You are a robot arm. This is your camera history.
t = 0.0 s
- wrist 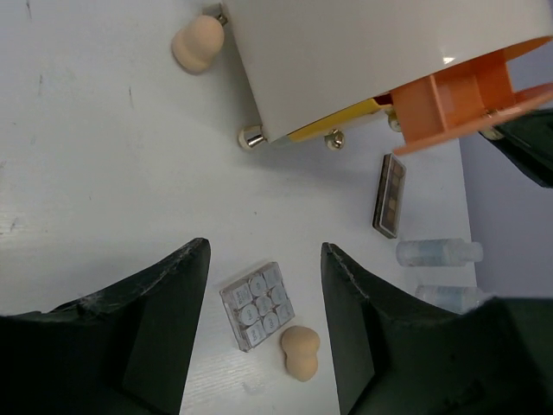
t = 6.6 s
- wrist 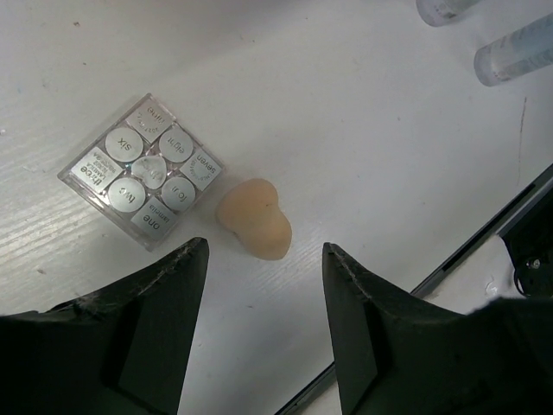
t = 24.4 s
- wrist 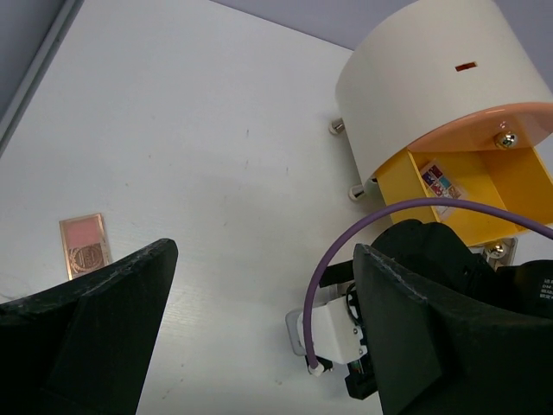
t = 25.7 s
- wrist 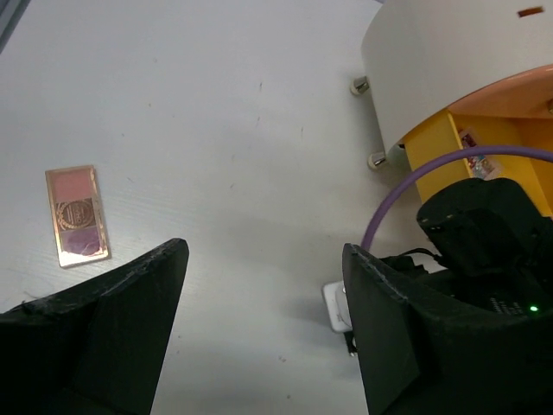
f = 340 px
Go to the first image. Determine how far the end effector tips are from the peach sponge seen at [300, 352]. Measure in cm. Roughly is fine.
23 cm

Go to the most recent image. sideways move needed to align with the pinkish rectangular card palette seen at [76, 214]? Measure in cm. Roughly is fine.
left 21 cm

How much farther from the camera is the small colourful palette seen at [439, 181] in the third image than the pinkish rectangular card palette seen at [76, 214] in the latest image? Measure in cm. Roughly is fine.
11 cm

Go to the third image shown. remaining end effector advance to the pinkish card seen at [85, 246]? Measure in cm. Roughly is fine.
14 cm

